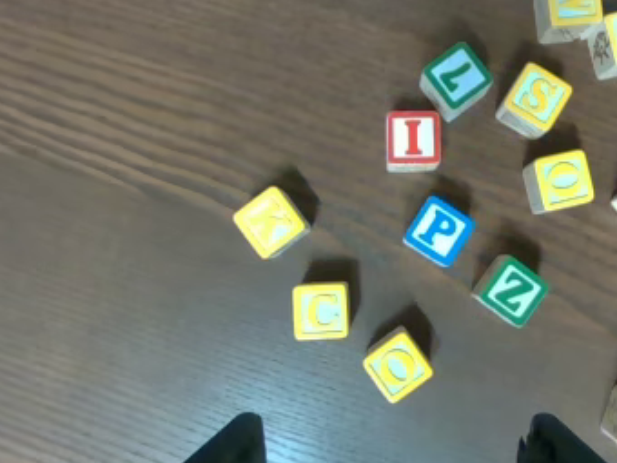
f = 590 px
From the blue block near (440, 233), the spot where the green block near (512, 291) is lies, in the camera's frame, 41 mm to the right, 32 mm down and 0 mm forward.
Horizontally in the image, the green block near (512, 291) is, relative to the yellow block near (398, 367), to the right.
